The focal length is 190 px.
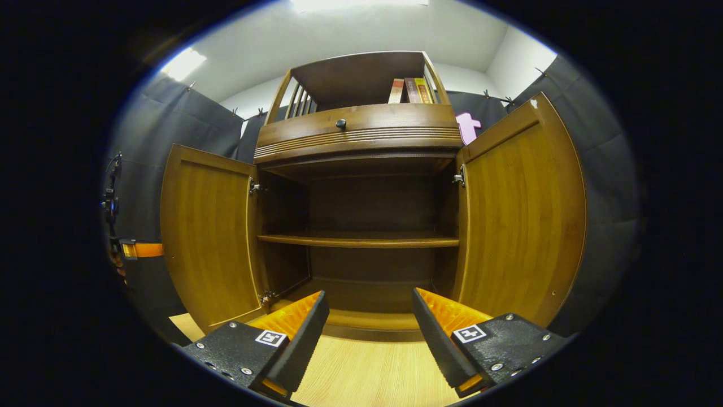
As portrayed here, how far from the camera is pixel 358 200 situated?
2.663 feet

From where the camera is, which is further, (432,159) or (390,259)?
(390,259)

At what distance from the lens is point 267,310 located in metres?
0.46

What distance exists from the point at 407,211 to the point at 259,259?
61.0cm

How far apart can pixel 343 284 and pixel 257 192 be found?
590 millimetres

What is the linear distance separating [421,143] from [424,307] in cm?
37.3

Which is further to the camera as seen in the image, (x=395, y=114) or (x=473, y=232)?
(x=395, y=114)

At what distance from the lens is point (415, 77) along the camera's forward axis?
620mm

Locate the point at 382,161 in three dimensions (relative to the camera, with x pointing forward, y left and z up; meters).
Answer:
(0.451, -0.049, 0.133)

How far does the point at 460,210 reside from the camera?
0.39m

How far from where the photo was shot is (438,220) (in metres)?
0.65

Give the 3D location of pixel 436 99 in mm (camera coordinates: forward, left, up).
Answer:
(516, -266, 448)

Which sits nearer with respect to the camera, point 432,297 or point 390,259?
point 432,297

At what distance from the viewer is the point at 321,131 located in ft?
1.39

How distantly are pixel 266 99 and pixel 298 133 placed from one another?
1.18 metres

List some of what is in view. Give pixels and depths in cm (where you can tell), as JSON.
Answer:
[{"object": "drawer knob", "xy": [340, 123], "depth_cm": 39.7}, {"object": "light wooden floor", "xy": [366, 373]}, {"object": "brown shoe cabinet", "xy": [362, 127], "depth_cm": 40.4}]

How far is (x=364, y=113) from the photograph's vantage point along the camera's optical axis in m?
0.41

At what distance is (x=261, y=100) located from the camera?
106.6cm
